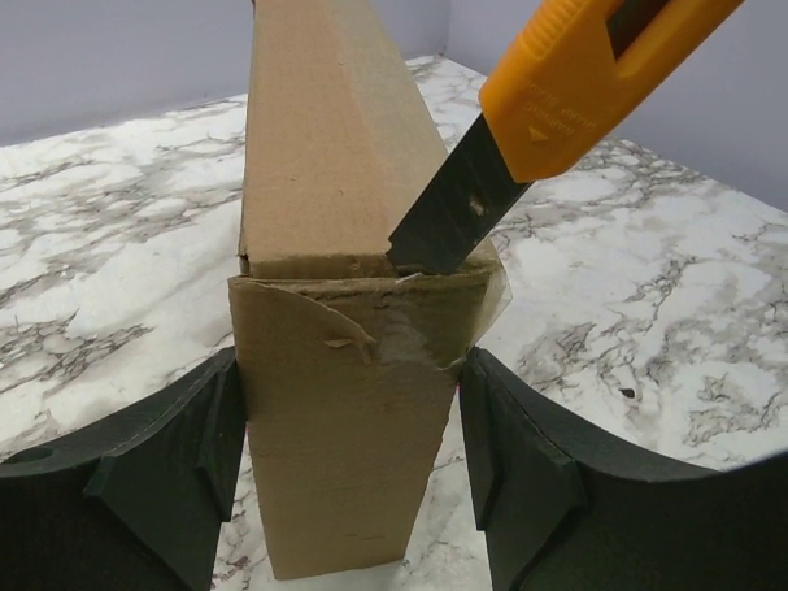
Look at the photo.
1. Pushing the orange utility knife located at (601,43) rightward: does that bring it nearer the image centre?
no
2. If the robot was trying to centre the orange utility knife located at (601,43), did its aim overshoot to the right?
no
